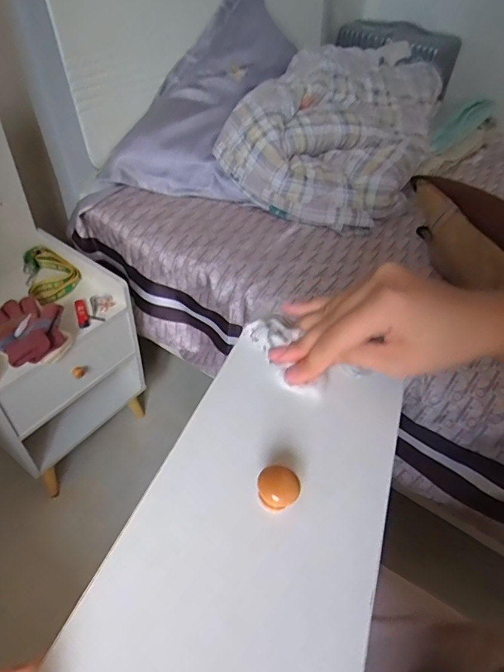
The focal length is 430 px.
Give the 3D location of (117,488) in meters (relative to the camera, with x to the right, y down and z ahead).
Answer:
(-0.342, 0.387, 1.090)

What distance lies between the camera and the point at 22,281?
3.098 feet

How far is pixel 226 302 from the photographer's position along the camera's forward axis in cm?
84.7

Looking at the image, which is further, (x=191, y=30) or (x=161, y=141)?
(x=191, y=30)

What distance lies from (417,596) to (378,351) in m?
0.338

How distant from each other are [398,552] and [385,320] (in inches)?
36.05

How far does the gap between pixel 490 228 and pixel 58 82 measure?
873 millimetres

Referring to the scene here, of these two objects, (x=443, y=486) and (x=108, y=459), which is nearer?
(x=443, y=486)

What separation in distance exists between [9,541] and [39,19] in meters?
1.055

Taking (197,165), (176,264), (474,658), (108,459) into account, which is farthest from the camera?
(108,459)

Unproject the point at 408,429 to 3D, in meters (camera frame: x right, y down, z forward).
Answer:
(0.272, 0.164, 0.747)

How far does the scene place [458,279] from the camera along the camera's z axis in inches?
33.68

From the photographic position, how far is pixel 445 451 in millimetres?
713

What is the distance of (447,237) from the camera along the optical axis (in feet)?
2.710

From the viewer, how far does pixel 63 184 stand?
3.214 ft

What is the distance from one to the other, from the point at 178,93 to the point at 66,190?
35.1cm

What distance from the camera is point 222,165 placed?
95.3cm

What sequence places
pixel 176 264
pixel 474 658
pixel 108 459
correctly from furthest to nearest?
pixel 108 459, pixel 176 264, pixel 474 658

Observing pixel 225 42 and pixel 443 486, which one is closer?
pixel 443 486

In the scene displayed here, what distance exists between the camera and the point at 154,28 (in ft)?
3.499

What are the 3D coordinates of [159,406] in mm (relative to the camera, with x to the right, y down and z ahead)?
(-251, 191, 1169)

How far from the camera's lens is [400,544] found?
974mm

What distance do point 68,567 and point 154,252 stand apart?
737mm
